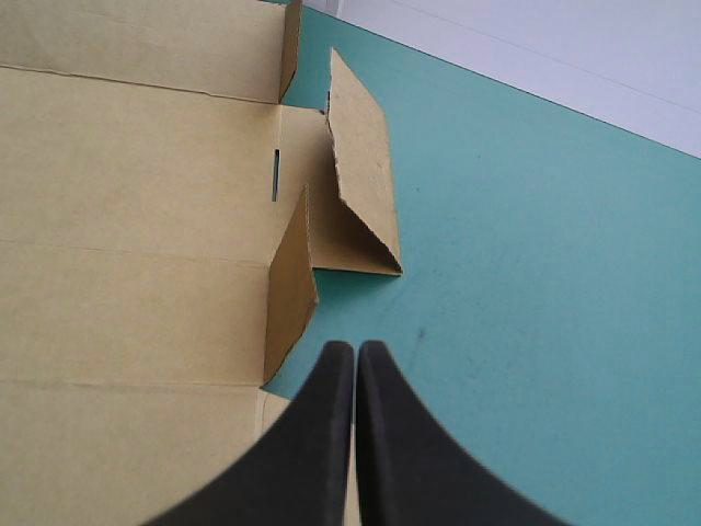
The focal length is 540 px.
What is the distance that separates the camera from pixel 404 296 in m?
0.414

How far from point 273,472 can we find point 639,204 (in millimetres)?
561

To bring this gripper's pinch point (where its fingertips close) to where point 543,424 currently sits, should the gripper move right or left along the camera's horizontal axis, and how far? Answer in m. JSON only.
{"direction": "right", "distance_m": 0.133}

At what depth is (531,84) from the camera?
0.625 metres

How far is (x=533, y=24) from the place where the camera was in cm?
70.7

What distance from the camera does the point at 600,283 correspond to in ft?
1.532

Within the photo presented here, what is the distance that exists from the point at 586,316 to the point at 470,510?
42.1cm

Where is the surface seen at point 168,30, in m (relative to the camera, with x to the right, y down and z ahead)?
(-0.168, -0.193, 0.507)

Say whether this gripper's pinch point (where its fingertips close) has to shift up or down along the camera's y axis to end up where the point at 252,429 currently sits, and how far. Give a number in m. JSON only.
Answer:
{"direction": "down", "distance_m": 0.085}

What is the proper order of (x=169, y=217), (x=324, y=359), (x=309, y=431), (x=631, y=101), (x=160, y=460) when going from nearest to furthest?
(x=309, y=431)
(x=324, y=359)
(x=160, y=460)
(x=169, y=217)
(x=631, y=101)

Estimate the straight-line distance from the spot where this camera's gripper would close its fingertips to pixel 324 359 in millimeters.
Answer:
19

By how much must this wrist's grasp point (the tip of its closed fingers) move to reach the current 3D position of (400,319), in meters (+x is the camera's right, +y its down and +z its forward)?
(0.037, 0.029, 0.279)

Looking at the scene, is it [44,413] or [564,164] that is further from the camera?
[564,164]

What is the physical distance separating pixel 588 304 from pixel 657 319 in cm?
6.2

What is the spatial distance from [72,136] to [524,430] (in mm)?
406

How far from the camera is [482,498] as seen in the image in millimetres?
65

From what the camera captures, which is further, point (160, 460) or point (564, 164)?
point (564, 164)

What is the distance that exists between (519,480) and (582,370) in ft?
0.344

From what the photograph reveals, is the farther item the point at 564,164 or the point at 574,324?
the point at 564,164

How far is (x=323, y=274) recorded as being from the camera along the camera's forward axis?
0.412 meters

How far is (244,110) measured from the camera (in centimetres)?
50.0

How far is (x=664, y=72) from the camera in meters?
0.707

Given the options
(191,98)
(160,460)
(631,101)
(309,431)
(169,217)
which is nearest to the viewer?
(309,431)

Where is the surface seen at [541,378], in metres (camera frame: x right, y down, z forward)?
(0.140, 0.103, 0.397)

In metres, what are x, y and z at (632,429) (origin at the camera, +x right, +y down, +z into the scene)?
(0.202, 0.136, 0.389)

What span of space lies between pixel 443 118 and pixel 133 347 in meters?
0.370

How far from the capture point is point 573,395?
395 mm
